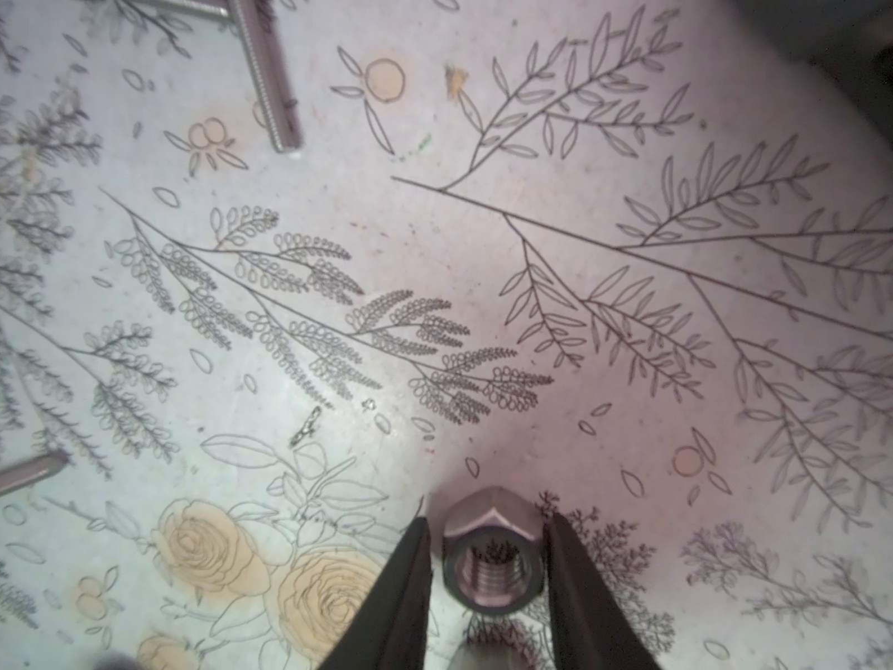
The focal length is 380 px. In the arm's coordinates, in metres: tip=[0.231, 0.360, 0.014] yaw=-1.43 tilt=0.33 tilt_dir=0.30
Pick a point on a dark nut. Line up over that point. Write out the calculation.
Dark nut: pixel (492, 534)
Where the gripper would land: (491, 533)
Offset right in the picture ≈ 0.001 m
Offset up in the picture ≈ 0.006 m
Picture right, in the arm's axes = (cos(yaw), sin(yaw)) = (cos(-1.43), sin(-1.43)) = (0.140, -0.990)
Picture up, in the arm's axes = (-sin(yaw), cos(yaw)) = (0.990, 0.140)
Move = offset right × picture right + offset up × picture up = 0.001 × (0.140, -0.990) + 0.006 × (0.990, 0.140) = (0.006, 0.000) m
New position = tip + move = (0.231, 0.360) + (0.006, 0.000) = (0.237, 0.360) m
Distance to move = √(0.006² + 0.000²) = 0.006 m
Lined up to begin with (within 0.02 m)? 0.006 < 0.02, so yes
